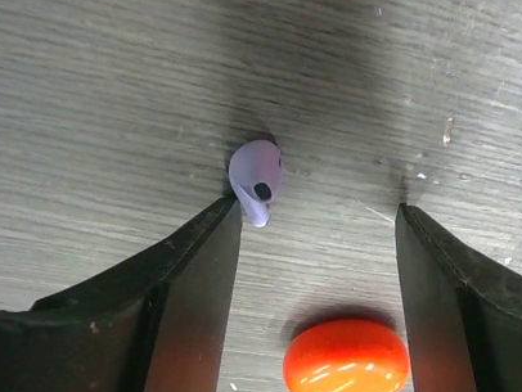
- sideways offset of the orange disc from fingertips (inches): 0.4 right
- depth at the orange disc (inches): 7.1
